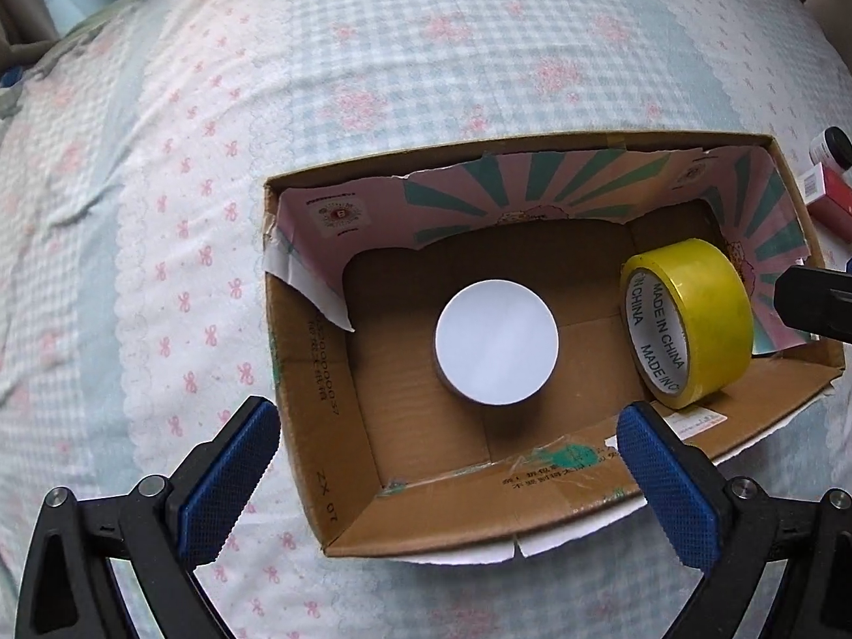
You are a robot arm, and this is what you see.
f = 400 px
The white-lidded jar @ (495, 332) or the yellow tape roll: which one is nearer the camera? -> the yellow tape roll
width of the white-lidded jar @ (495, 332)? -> 68mm
